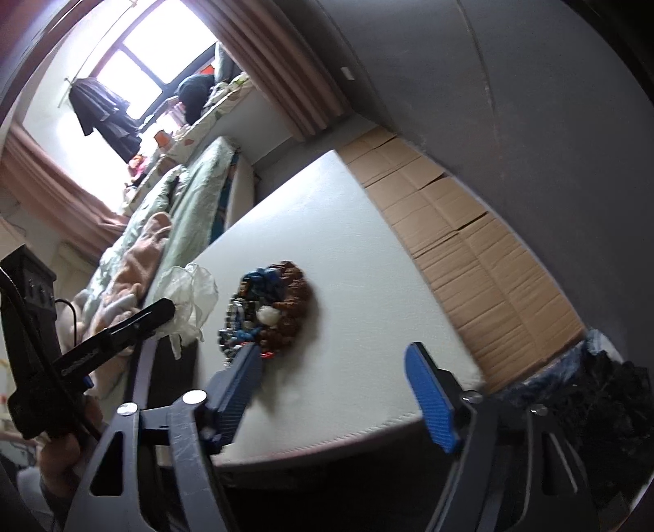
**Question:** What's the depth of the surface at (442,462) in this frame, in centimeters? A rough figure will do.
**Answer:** 39

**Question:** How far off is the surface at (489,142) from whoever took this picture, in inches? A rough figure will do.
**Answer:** 17

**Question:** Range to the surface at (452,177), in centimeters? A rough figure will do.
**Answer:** 78

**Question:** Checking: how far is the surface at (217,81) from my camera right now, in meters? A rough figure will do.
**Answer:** 1.33

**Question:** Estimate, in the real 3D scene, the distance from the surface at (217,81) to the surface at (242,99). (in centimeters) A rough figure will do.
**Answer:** 40

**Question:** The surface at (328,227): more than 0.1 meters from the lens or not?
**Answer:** Yes

